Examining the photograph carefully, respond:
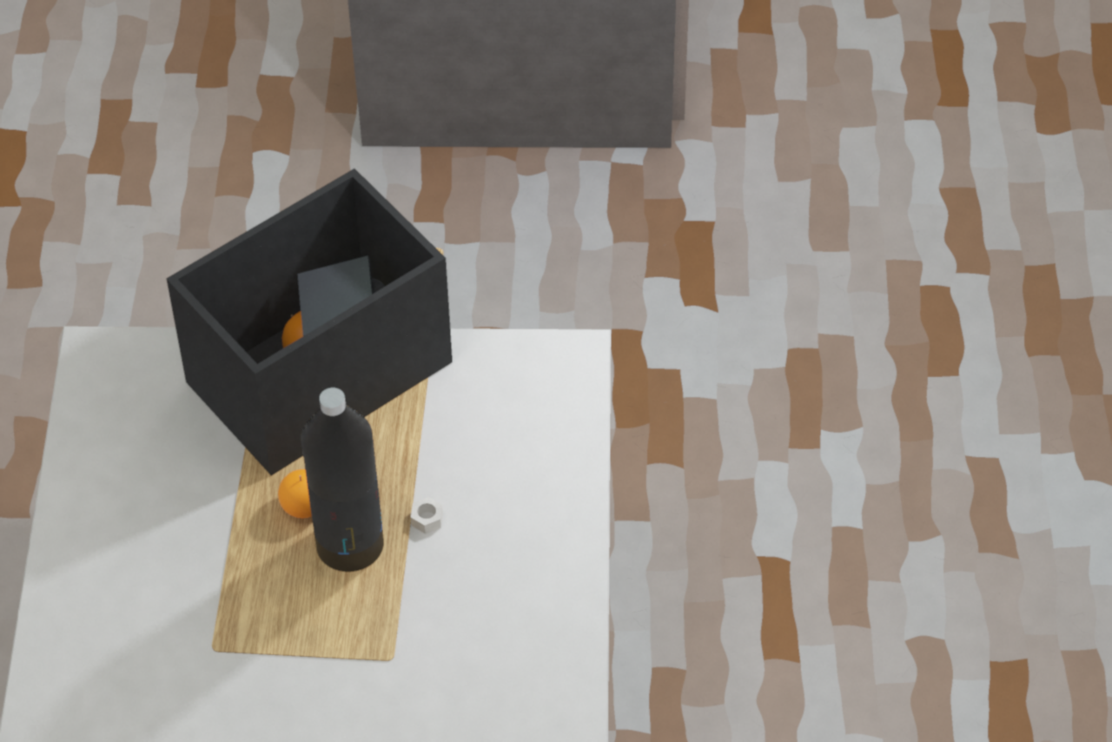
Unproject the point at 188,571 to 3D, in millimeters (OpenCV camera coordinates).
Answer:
(-470, 257, 3605)

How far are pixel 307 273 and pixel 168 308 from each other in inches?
43.99

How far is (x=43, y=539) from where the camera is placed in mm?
3638

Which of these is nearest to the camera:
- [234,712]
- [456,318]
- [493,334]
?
[234,712]

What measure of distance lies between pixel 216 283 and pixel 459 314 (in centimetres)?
114.9

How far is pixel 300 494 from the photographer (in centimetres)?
360.7

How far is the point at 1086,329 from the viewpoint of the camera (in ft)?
15.595

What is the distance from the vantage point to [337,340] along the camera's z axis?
3.589 meters

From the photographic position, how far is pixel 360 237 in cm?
381.0

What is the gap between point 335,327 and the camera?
11.710ft

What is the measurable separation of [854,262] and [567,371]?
1.180 metres

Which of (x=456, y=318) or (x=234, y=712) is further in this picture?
(x=456, y=318)

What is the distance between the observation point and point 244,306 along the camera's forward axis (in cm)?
374.6

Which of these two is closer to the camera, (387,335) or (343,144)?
(387,335)

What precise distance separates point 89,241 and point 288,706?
1.629m

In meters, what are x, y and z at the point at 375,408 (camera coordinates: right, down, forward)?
(-0.241, 0.050, 3.753)

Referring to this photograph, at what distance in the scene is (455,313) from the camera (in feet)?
15.717
